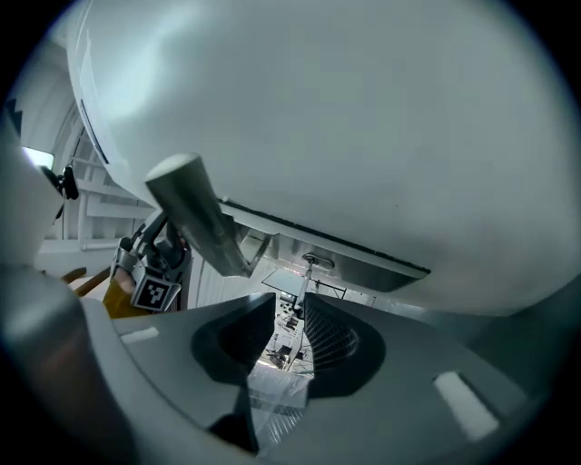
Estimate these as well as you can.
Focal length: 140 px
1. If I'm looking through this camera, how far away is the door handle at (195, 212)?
Approximately 0.056 metres.
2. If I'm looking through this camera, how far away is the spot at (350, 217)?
Approximately 0.104 metres.
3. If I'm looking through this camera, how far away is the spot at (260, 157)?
Approximately 0.091 metres.
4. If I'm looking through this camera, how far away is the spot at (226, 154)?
Approximately 0.098 metres.
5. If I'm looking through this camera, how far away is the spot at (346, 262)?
Approximately 0.135 metres.
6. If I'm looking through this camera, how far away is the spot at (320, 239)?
Approximately 0.135 metres.
